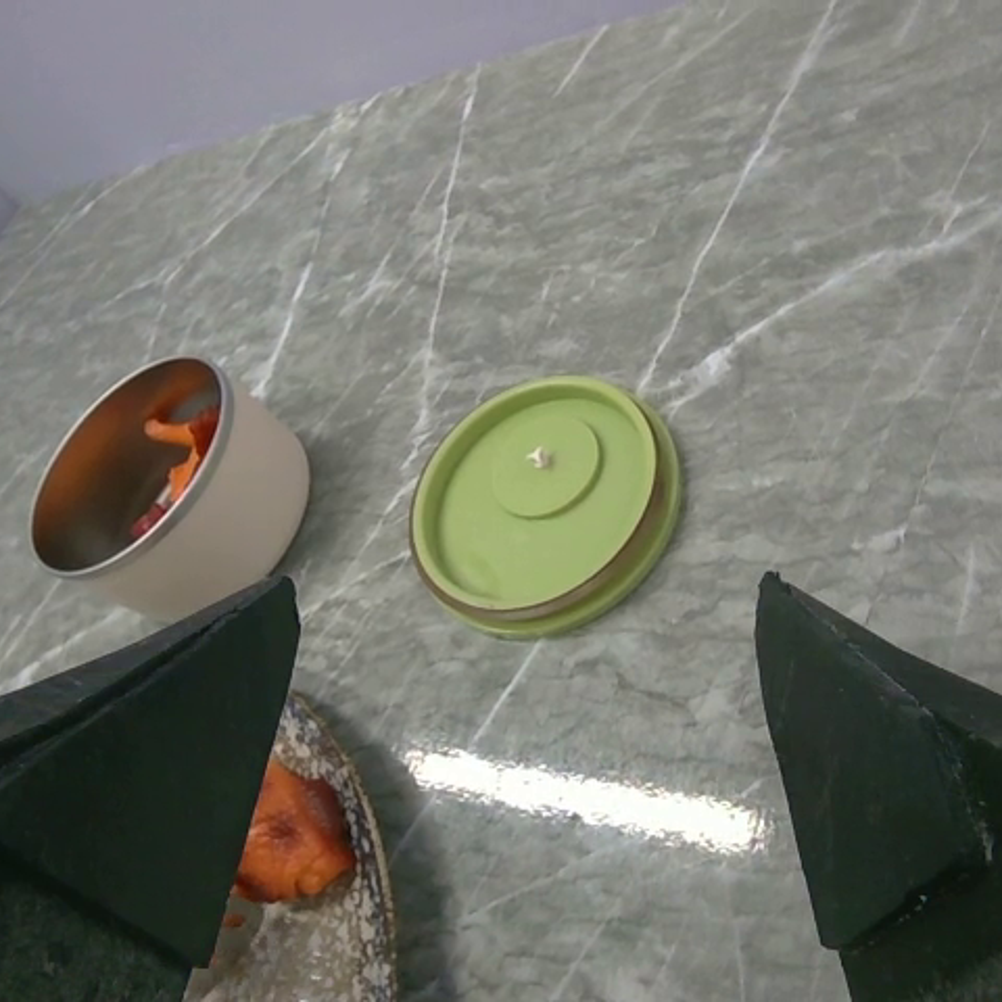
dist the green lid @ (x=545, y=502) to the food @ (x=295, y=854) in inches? Around 6.0in.
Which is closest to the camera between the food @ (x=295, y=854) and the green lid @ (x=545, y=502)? The food.
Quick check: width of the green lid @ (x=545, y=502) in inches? Around 4.2in.
